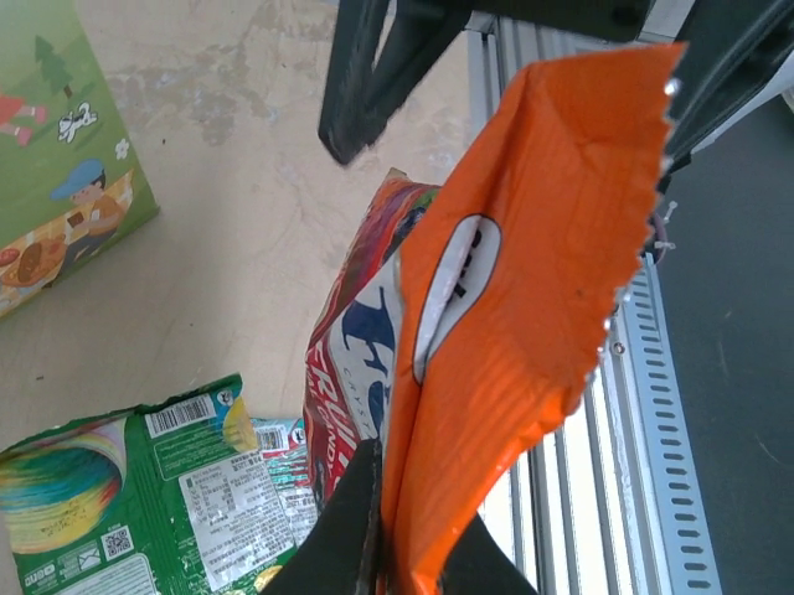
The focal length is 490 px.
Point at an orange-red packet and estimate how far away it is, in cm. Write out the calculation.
Position in the image: (459, 356)
Endpoints: (382, 509), (586, 55)
Apparent size = sqrt((586 - 382)**2 + (509 - 55)**2) = 498 px
True size ~ 6.2 cm
Depth = focal length * true size / apparent size = 490 * 6.2 / 498 = 6.1 cm
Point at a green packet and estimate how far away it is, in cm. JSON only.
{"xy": [142, 501], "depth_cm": 24.6}
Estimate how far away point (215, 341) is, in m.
0.352
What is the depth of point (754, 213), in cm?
51.5
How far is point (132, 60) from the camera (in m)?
0.445
